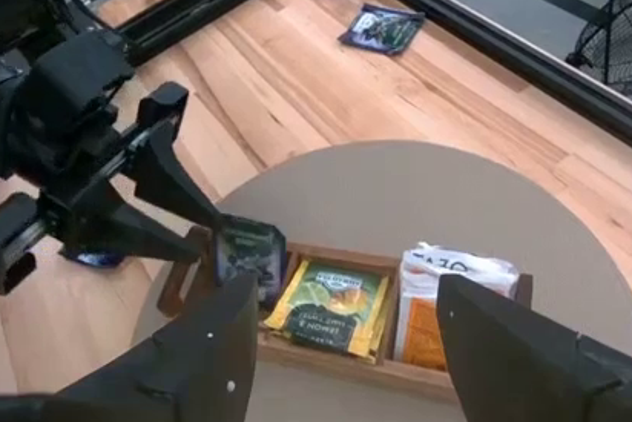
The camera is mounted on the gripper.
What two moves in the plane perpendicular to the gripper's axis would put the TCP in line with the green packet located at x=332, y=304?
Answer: Move the gripper 5 mm to the right and 116 mm down.
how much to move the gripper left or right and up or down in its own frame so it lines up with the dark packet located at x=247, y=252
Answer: To center the dark packet located at x=247, y=252 on the tool axis, the gripper moves 52 mm to the left and 93 mm down.
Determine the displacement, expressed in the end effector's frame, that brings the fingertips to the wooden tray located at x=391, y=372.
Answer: The TCP reaches the wooden tray located at x=391, y=372 after a tool-frame translation of 40 mm to the right, 142 mm down and 152 mm forward.
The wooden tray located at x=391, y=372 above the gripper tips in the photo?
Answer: No.
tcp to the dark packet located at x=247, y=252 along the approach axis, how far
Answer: Around 217 mm to go.
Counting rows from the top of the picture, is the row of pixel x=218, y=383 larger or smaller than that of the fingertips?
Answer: The row number is larger for pixel x=218, y=383.
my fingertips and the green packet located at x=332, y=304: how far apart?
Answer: approx 219 mm
